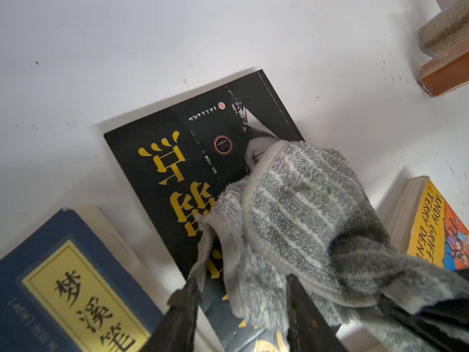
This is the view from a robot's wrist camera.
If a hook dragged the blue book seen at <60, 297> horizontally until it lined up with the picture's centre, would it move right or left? right
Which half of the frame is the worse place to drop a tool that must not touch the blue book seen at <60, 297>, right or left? left
